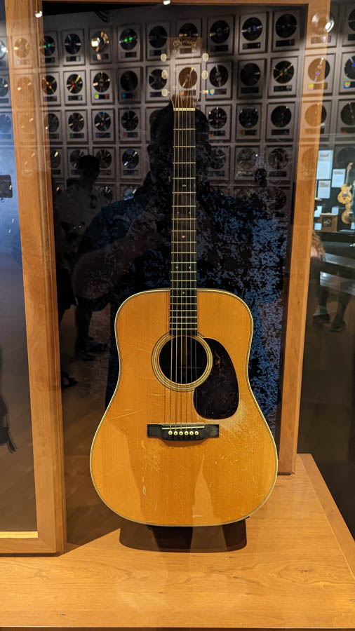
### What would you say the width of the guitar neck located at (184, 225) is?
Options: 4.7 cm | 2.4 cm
4.7 cm

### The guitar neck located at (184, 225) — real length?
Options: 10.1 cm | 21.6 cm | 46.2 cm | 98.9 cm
46.2 cm

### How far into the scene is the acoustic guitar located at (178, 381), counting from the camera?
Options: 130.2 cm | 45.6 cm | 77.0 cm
130.2 cm

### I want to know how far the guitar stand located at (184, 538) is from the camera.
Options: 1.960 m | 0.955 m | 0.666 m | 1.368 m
1.368 m

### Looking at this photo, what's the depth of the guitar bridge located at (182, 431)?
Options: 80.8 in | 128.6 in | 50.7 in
50.7 in

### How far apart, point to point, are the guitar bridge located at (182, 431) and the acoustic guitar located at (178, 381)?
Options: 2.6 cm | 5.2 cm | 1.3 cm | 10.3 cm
10.3 cm

